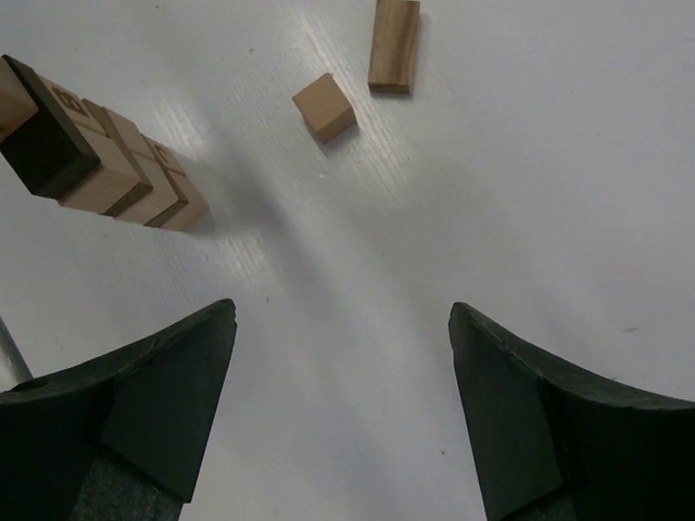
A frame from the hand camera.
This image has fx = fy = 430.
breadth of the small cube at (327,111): 3.0cm
